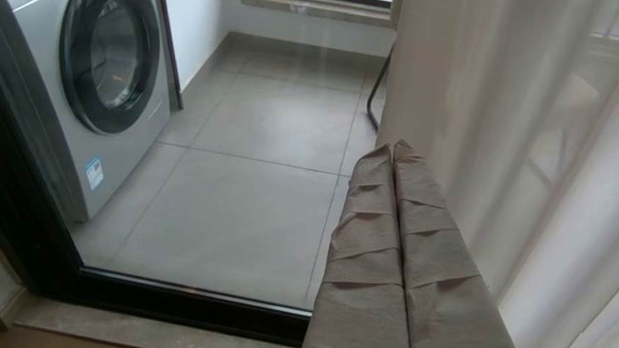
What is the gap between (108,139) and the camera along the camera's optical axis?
4.729ft

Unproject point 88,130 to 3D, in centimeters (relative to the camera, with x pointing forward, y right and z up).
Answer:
(134.0, -61.2, 12.2)

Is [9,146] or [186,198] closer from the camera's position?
[9,146]

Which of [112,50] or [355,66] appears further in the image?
[355,66]

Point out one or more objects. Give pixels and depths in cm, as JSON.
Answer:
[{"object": "stone sill", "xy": [165, 336], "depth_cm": 120.4}]

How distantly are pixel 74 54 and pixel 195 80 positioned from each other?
2.604 ft

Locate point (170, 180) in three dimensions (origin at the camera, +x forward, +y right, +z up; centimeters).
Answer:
(161.1, -47.1, -2.2)

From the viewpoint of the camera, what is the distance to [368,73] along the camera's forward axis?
6.853 feet

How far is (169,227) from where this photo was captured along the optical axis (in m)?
1.485

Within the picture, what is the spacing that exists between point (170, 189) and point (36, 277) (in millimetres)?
471

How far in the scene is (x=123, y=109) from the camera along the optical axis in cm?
146.5

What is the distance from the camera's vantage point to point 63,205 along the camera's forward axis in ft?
4.371

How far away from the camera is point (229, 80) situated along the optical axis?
6.567ft

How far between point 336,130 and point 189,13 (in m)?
0.724

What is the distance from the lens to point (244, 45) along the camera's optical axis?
2.175 meters

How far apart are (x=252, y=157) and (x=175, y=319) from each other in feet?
2.146

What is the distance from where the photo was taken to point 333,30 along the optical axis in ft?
6.960

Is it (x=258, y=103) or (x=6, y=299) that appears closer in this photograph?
(x=6, y=299)
